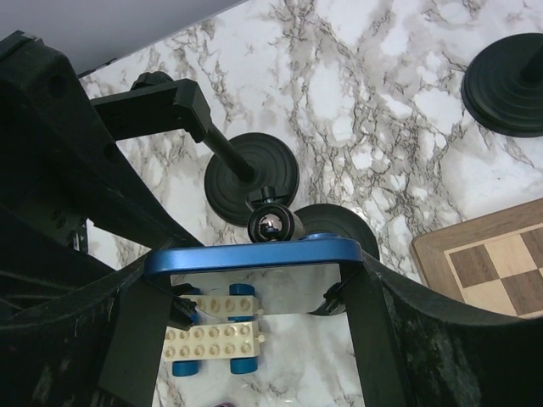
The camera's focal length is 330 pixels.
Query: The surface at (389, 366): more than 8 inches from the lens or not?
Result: no
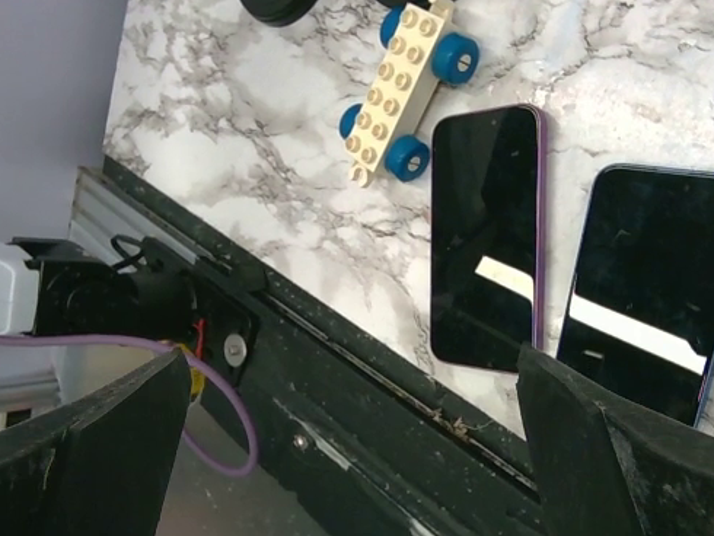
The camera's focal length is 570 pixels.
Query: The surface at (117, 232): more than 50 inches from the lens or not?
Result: no
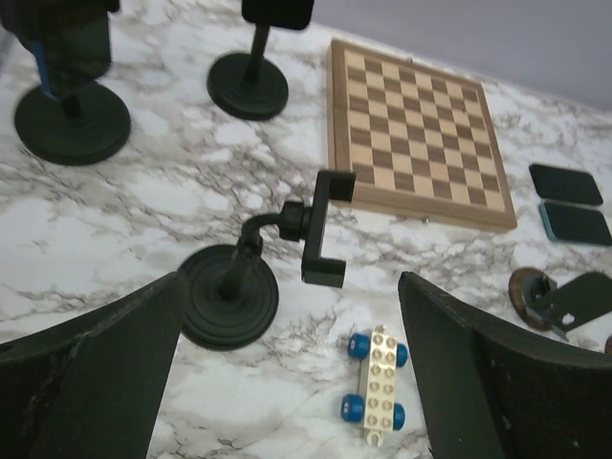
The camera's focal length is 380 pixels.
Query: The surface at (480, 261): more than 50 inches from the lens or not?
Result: no
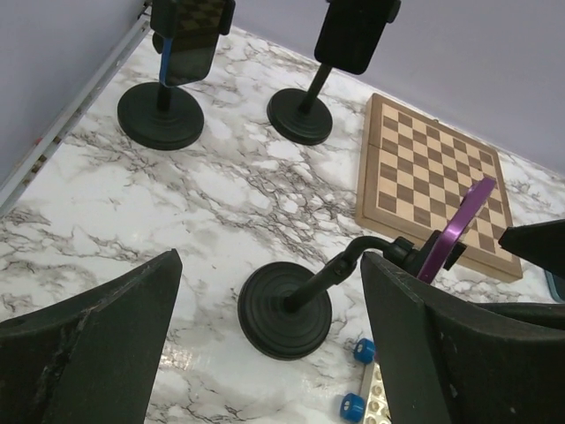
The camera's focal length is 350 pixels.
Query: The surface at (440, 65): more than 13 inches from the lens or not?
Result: yes
